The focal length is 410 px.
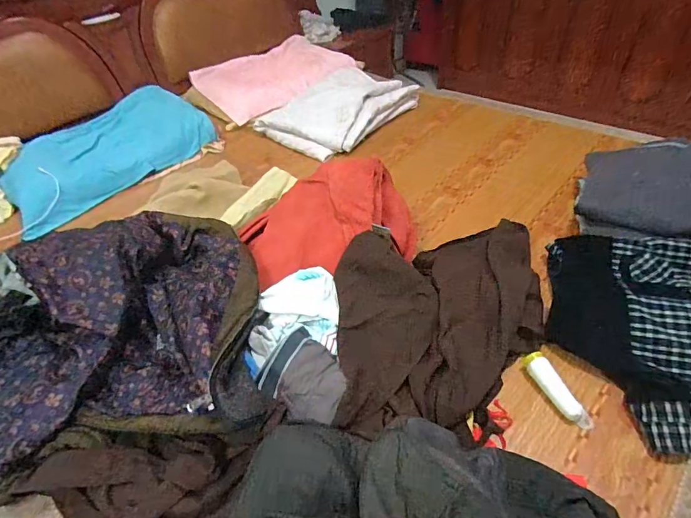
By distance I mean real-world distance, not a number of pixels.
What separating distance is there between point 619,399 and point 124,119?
167.1 cm

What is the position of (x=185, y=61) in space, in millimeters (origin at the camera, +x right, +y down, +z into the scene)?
(-675, -833, 1714)

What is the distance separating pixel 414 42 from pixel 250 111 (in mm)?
1441

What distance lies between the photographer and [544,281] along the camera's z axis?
2.910 feet

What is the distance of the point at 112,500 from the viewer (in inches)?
24.20

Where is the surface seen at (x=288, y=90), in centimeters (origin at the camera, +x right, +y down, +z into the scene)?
(-23.8, -70.1, 168.8)

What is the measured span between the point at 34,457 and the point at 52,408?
2.86 inches

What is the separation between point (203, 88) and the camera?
1653 mm

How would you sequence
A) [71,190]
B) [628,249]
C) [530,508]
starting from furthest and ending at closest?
[71,190] → [628,249] → [530,508]

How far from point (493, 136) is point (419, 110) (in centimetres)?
31.4

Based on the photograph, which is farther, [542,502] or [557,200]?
[557,200]

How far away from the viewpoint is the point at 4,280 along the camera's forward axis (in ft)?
2.728

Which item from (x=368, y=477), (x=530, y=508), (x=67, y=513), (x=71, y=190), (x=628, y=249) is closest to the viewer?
(x=368, y=477)

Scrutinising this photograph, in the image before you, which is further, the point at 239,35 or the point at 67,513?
the point at 239,35

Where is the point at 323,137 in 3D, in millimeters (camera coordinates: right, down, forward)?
(-71, -396, 1329)

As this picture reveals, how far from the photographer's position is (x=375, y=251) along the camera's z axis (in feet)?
2.583

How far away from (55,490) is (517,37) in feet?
8.443

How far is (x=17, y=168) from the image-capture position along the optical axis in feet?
4.116

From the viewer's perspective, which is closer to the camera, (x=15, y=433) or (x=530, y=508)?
(x=530, y=508)

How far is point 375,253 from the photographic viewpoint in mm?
787

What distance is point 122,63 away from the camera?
1.569 meters

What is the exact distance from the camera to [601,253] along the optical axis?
0.839 m

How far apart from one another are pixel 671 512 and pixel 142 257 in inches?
38.24
